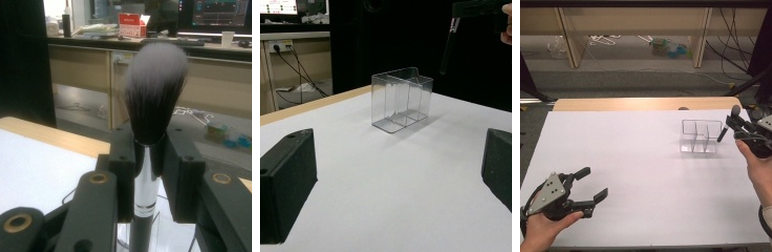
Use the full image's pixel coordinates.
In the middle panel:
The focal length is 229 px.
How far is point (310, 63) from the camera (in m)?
1.76
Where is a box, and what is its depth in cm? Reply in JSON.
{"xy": [400, 97], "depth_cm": 42.1}
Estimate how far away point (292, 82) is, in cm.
171.2
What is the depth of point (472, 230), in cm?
24.7
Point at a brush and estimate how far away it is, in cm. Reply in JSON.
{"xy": [447, 50], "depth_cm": 41.5}
